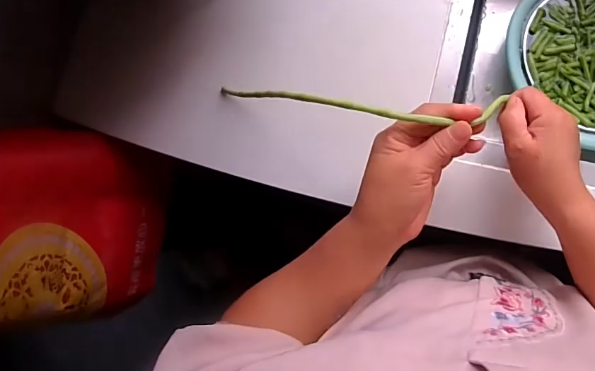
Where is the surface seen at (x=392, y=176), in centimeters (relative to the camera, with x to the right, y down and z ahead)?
(7.0, -0.7, 31.4)

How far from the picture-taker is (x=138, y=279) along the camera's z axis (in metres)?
0.65

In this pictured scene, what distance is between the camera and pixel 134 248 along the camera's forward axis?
618 millimetres

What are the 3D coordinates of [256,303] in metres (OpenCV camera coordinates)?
(-0.041, 0.106, 0.383)

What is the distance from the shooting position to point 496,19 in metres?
0.59

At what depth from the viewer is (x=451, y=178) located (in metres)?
0.42

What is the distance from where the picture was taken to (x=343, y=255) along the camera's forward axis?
1.106 ft

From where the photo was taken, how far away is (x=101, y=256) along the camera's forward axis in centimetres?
56.8

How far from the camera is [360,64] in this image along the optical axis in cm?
45.2

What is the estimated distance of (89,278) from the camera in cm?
54.1

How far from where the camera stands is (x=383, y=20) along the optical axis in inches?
17.54

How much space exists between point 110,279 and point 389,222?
18.10 inches

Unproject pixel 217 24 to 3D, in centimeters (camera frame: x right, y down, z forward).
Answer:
(-10.8, -19.2, 50.9)
